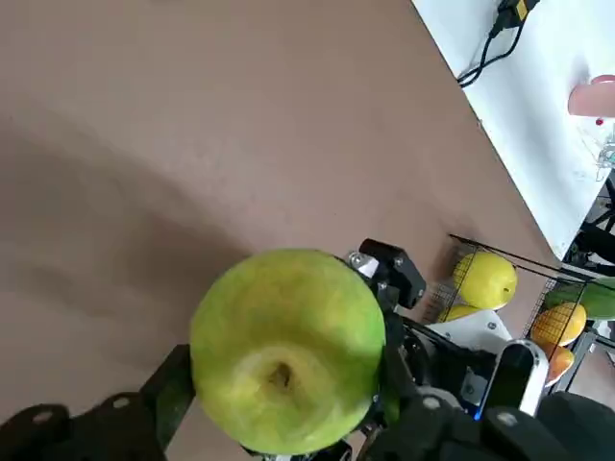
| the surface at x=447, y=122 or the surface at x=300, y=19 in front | The surface at x=300, y=19. |
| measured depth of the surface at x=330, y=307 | 5.0 inches. |
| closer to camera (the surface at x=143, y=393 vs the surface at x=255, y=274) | The surface at x=143, y=393. |
